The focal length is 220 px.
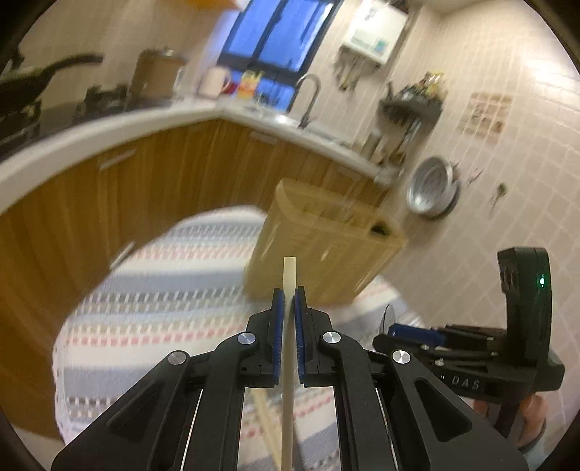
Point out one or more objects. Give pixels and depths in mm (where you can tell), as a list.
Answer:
- tan slotted utensil basket (326, 250): 252 mm
- tiled wall (508, 145)
- hanging metal dish (431, 188): 819 mm
- pale wooden chopstick (289, 275): 135 mm
- white counter (109, 123)
- striped cloth (163, 308): 226 mm

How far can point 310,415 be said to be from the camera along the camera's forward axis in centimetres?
19.4

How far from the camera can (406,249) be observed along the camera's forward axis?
893 mm

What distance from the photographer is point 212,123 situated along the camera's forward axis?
95.7cm

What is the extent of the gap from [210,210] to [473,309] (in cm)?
140.4

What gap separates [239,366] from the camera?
6.7 centimetres

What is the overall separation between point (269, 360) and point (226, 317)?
0.20 meters

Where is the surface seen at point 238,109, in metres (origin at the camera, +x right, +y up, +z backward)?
(-0.280, 0.709, -1.037)

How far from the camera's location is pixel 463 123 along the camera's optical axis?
654mm

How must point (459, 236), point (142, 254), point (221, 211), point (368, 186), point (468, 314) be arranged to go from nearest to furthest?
point (142, 254), point (221, 211), point (468, 314), point (459, 236), point (368, 186)

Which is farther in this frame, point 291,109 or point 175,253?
point 291,109

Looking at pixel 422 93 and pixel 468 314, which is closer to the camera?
pixel 468 314

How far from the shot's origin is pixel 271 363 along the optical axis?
0.07 metres

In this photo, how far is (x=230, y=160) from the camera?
113.9cm

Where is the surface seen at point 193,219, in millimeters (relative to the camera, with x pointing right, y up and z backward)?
(-178, 38, -380)

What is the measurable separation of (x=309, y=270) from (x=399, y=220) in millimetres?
914

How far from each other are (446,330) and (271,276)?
0.21m

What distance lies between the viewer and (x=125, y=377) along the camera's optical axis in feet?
0.48
